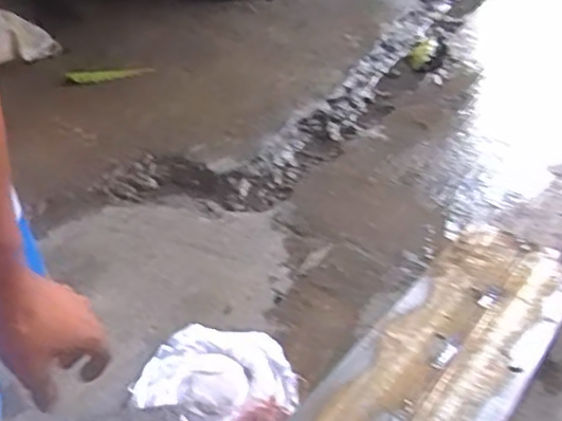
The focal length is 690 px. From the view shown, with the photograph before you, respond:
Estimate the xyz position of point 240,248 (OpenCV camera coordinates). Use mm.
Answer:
(-53, 50, 908)

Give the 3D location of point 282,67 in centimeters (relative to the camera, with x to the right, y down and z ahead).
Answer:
(0.2, -26.8, 128.3)

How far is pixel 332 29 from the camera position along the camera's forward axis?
138.9 centimetres

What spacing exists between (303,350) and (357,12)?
0.884 m

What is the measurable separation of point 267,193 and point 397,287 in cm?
28.4

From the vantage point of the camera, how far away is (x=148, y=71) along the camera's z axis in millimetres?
1327

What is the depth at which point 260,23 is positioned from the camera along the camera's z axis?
142.4 cm

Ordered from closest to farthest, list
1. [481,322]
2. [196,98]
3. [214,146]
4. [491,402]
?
[491,402] → [481,322] → [214,146] → [196,98]

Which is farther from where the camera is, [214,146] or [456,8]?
[456,8]

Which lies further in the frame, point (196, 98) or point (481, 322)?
point (196, 98)

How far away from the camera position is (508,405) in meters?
0.588

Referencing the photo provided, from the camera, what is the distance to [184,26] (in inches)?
57.14

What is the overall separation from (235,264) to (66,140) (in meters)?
0.439

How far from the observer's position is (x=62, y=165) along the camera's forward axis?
109.3cm

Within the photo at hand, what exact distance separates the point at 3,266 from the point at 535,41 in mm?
1444

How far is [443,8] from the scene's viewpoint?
1490 millimetres

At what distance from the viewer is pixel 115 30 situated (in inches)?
56.00

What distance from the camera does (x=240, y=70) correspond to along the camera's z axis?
129.0cm

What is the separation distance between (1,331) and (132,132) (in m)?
0.705

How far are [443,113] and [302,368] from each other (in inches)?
21.69

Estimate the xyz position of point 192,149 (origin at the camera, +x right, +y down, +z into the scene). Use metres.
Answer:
(-0.141, -0.097, 1.099)

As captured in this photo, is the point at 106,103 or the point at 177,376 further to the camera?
the point at 106,103

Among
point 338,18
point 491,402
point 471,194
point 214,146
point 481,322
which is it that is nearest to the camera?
point 491,402
